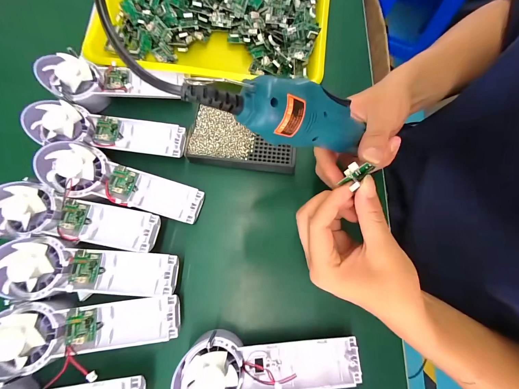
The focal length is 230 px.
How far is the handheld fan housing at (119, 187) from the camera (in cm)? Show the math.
Edge pixels: (34, 154), (198, 214)
Real size: about 20.2 cm
Size in pixels = sqrt((198 - 34)^2 + (214 - 154)^2) = 175 px
Distance from the camera = focal length * real size / size in pixels = 230 * 20.2 / 175 = 26.5 cm
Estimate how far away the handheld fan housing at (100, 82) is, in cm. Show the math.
Edge pixels: (33, 71), (180, 98)
Real size: about 20.1 cm
Size in pixels = sqrt((180 - 33)^2 + (98 - 71)^2) = 149 px
Distance from the camera = focal length * real size / size in pixels = 230 * 20.1 / 149 = 31.0 cm
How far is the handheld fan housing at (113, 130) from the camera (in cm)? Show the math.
Edge pixels: (20, 119), (186, 135)
Real size: about 20.2 cm
Size in pixels = sqrt((186 - 20)^2 + (135 - 119)^2) = 167 px
Distance from the camera = focal length * real size / size in pixels = 230 * 20.2 / 167 = 27.8 cm
